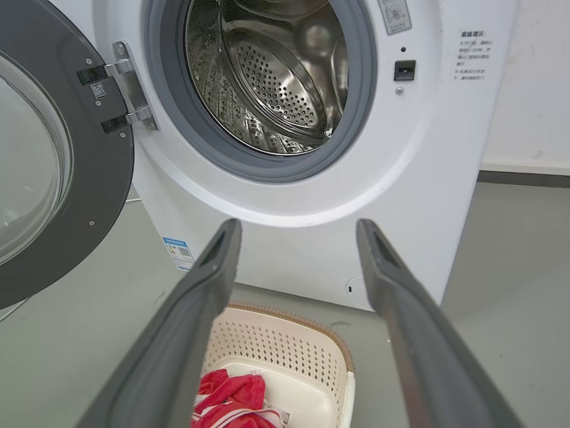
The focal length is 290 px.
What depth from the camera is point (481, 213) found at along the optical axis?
2.677 feet

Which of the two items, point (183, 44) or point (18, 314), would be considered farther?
point (18, 314)

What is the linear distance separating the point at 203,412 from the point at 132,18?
0.591m

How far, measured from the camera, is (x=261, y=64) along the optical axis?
74.9 cm

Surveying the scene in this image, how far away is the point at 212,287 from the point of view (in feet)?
0.278

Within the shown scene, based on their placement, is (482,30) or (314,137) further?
(314,137)

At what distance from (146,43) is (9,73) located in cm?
17.3

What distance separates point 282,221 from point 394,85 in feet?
0.933

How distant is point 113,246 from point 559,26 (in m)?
1.356

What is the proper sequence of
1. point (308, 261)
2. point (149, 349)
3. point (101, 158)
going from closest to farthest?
point (149, 349) < point (101, 158) < point (308, 261)

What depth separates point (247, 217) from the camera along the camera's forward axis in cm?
55.2

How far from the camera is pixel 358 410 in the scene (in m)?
0.490

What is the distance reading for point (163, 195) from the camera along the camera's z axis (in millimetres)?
598

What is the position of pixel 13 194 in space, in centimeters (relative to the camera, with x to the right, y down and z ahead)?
(-36.9, -2.7, 39.6)

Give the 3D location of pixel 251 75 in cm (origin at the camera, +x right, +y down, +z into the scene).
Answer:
(-8.9, -36.5, 77.0)

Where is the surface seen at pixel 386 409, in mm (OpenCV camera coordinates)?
(170, 327, 483)

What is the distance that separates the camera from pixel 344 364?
413 millimetres

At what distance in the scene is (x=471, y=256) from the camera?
27.82 inches

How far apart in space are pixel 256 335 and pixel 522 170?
90.6 cm

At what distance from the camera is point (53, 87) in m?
0.385

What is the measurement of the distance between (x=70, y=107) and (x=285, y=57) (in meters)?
0.498

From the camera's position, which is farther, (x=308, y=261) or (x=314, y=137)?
(x=314, y=137)

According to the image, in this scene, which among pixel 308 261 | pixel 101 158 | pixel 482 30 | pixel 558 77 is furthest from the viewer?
pixel 558 77
